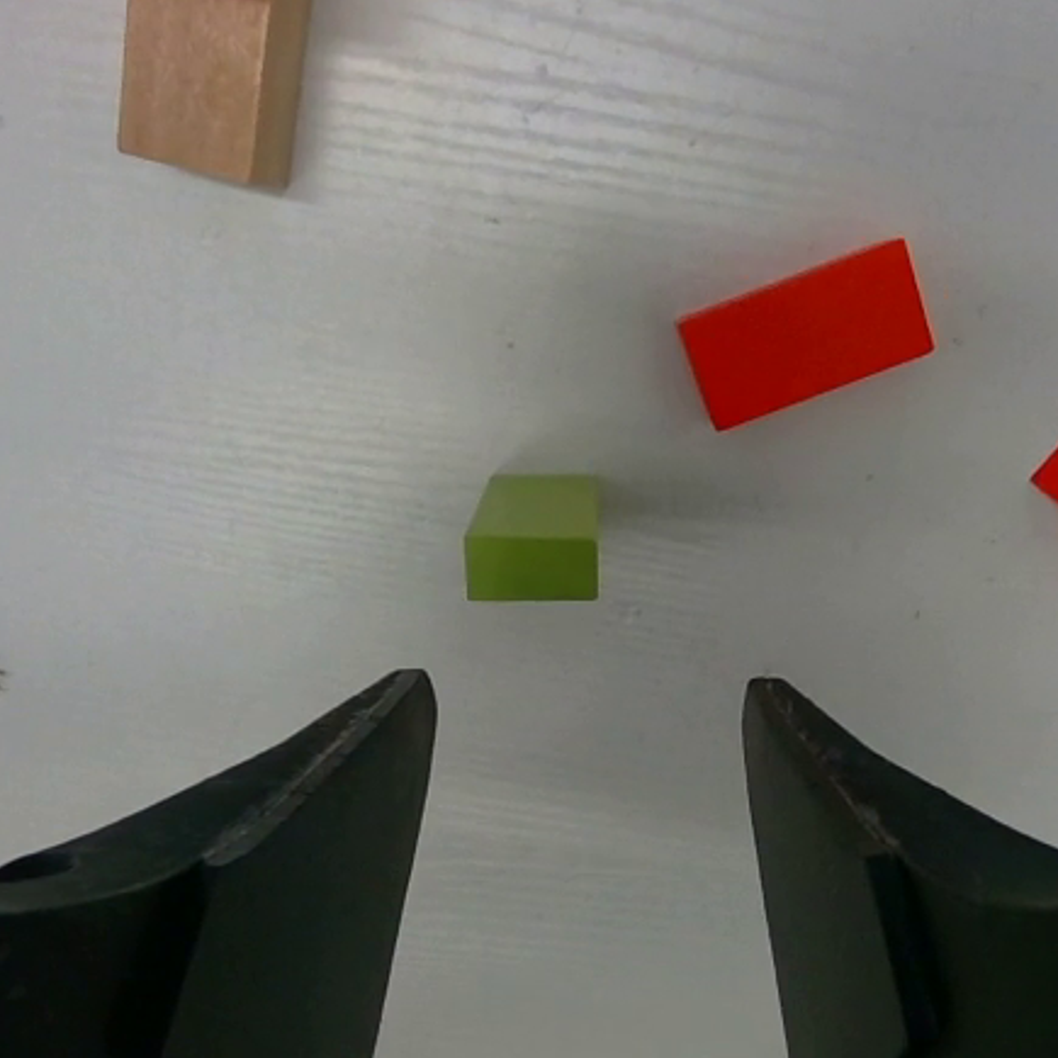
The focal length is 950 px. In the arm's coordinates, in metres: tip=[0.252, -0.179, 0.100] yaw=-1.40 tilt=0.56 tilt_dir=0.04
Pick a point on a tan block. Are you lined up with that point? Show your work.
Tan block: pixel (217, 79)
Spot straight below the gripper: (580, 620)
Gap right in the image ≈ -0.064 m
Gap up in the image ≈ 0.095 m
Image right, in the arm's axes = (cos(yaw), sin(yaw)) = (cos(-1.40), sin(-1.40)) = (0.170, -0.985)
Image up, in the arm's axes = (-sin(yaw), cos(yaw)) = (0.985, 0.170)
Move = gap right × image right + gap up × image up = -0.064 × (0.170, -0.985) + 0.095 × (0.985, 0.170) = (0.083, 0.079) m
Goal = tip + move = (0.252, -0.179) + (0.083, 0.079) = (0.335, -0.100) m
Distance to move = √(0.083² + 0.079²) = 0.115 m
Lined up (within 0.02 m)? 0.115 ≥ 0.02, so no
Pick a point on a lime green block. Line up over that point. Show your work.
Lime green block: pixel (536, 536)
Spot straight below the gripper: (580, 620)
Gap right in the image ≈ -0.007 m
Gap up in the image ≈ 0.016 m
Image right, in the arm's axes = (cos(yaw), sin(yaw)) = (cos(-1.40), sin(-1.40)) = (0.170, -0.985)
Image up, in the arm's axes = (-sin(yaw), cos(yaw)) = (0.985, 0.170)
Move = gap right × image right + gap up × image up = -0.007 × (0.170, -0.985) + 0.016 × (0.985, 0.170) = (0.015, 0.010) m
Goal = tip + move = (0.252, -0.179) + (0.015, 0.010) = (0.267, -0.169) m
Distance to move = √(0.015² + 0.010²) = 0.018 m
Lined up before moving (within 0.02 m)? 0.018 < 0.02, so yes
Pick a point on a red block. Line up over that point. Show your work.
Red block: pixel (803, 334)
Spot straight below the gripper: (580, 620)
Gap right in the image ≈ 0.048 m
Gap up in the image ≈ 0.050 m
Image right, in the arm's axes = (cos(yaw), sin(yaw)) = (cos(-1.40), sin(-1.40)) = (0.170, -0.985)
Image up, in the arm's axes = (-sin(yaw), cos(yaw)) = (0.985, 0.170)
Move = gap right × image right + gap up × image up = 0.048 × (0.170, -0.985) + 0.050 × (0.985, 0.170) = (0.057, -0.039) m
Goal = tip + move = (0.252, -0.179) + (0.057, -0.039) = (0.309, -0.218) m
Distance to move = √(0.057² + (-0.039)²) = 0.069 m
Lined up before moving (within 0.02 m)? 0.069 ≥ 0.02, so no
